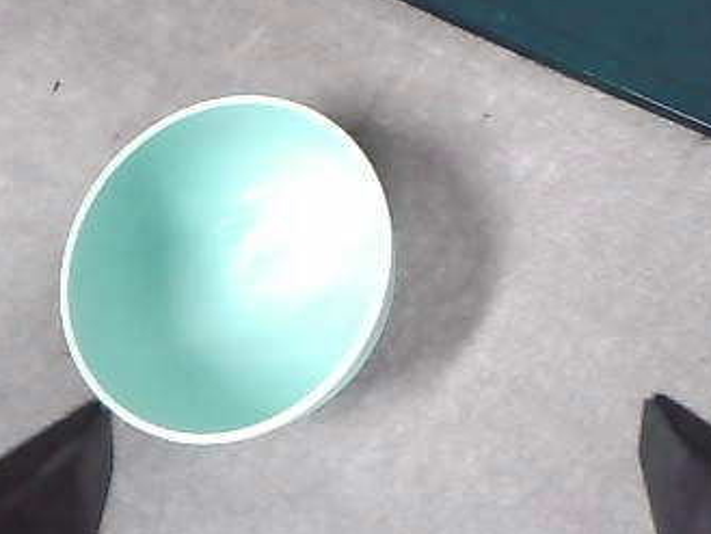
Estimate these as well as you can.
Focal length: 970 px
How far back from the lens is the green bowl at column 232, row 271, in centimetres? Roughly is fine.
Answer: 39 cm
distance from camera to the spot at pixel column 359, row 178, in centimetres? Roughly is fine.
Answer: 36 cm
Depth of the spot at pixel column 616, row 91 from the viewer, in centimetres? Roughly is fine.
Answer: 35 cm
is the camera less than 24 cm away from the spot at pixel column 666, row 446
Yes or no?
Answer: Yes
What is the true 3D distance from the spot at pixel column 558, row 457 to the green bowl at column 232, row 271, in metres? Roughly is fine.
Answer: 0.14 m
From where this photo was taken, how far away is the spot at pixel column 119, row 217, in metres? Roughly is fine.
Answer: 0.38 m
